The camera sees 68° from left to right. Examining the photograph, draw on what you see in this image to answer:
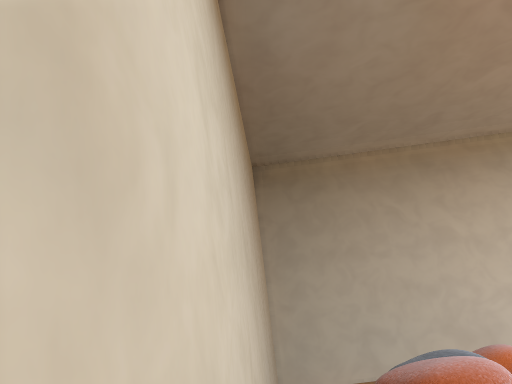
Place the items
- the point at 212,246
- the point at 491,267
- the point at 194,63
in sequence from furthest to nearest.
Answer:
1. the point at 491,267
2. the point at 194,63
3. the point at 212,246

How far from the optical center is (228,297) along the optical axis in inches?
55.87

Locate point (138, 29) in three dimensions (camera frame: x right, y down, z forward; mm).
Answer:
(-219, -302, 702)

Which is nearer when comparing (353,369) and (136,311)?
(136,311)

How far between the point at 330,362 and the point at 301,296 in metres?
0.957

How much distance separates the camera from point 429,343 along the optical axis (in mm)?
5210

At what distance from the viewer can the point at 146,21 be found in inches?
30.21

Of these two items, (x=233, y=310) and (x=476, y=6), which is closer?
(x=233, y=310)

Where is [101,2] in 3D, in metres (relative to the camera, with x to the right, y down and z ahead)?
(-0.219, -0.269, 0.535)

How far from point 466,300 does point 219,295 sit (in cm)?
532.9

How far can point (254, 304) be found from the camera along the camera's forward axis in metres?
2.702

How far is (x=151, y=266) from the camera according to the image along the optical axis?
59.6 cm

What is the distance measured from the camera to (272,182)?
245.27 inches

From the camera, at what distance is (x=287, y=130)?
5347mm

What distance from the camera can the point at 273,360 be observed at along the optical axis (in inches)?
181.34

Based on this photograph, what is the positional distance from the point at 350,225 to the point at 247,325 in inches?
164.28

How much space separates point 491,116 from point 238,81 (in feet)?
13.123

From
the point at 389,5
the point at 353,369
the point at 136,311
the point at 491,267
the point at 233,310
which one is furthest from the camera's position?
the point at 491,267

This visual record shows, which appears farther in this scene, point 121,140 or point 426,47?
point 426,47

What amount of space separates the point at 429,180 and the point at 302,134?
7.425 ft

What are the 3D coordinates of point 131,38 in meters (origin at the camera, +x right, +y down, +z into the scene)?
(-0.215, -0.265, 0.652)

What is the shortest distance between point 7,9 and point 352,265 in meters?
5.732

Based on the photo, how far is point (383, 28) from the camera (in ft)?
12.161
